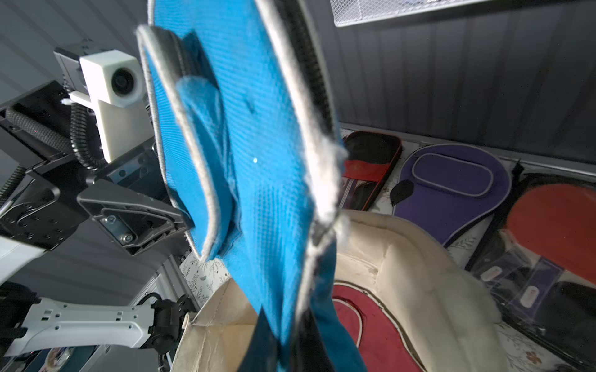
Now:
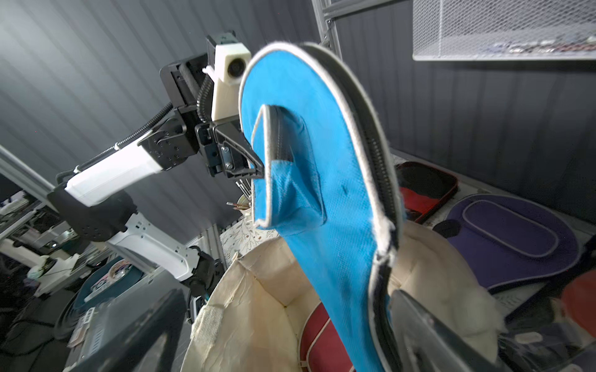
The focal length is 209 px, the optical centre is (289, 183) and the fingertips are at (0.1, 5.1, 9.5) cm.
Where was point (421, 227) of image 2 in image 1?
[388, 214]
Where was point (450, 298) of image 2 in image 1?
[435, 287]
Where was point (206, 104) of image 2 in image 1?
[89, 146]
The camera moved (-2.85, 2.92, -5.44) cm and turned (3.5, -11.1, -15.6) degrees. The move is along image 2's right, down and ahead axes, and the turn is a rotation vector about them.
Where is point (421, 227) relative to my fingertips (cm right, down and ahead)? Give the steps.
In image 1: (388, 214)
Lens distortion: small
Corrected for the turn = (388, 214) rotated by (-3.5, 11.1, 15.6) degrees = (429, 267)
Shift in y = 267 − 227 = 40 px
Pixels from centre = 267 − 183 = 84 px
Depth = (focal length × move down − pixels from centre × move ahead) / shift = (209 × 2.92 − 84 × (-5.44)) / 40 = (610.28 − (-456.96)) / 40 = 1067.24 / 40 = 26.7 cm
Right of the camera ≈ 16.9 cm
Down from the camera ≈ 5.3 cm
From the fingertips = (right, down, depth) − fingertips = (16.9, 5.3, 26.7) − (0.1, 5.1, 9.5) = (16.8, 0.2, 17.2) cm
If I closed now, would that point be between the fingertips? no
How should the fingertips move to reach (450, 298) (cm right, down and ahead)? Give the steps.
In image 1: (435, 287)
Lens distortion: small
Corrected for the turn = (435, 287) rotated by (-3.5, 11.1, 15.6) degrees = (468, 372)
Shift in y = 372 − 298 = 74 px
Pixels from centre = 372 − 183 = 189 px
Depth = (focal length × move down − pixels from centre × move ahead) / shift = (209 × 2.92 − 189 × (-5.44)) / 74 = (610.28 − (-1028.16)) / 74 = 1638.44 / 74 = 22.1 cm
Right of the camera ≈ 17.1 cm
Down from the camera ≈ 11.4 cm
From the fingertips = (right, down, depth) − fingertips = (17.1, 11.4, 22.1) − (0.1, 5.1, 9.5) = (17.0, 6.3, 12.6) cm
If I closed now, would that point be between the fingertips? no
